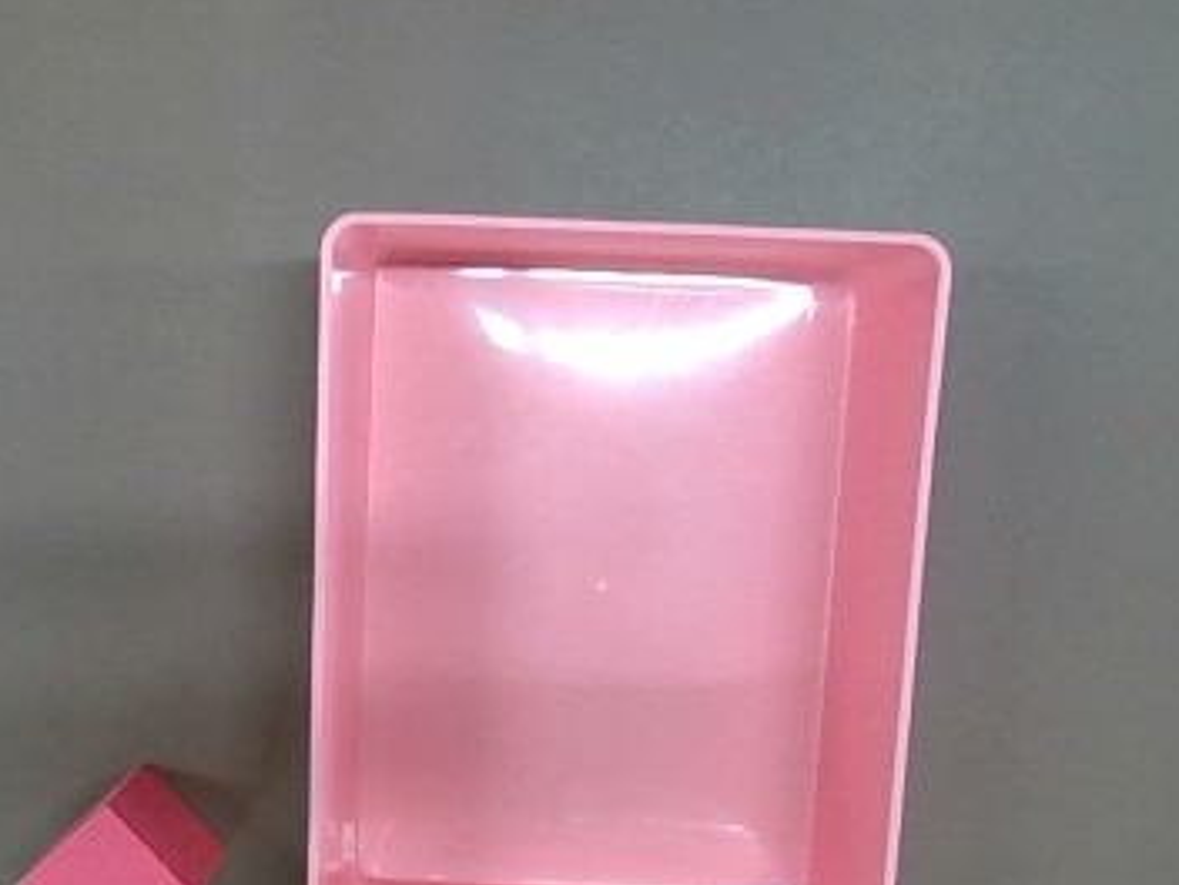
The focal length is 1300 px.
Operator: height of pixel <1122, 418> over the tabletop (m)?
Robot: 0.000
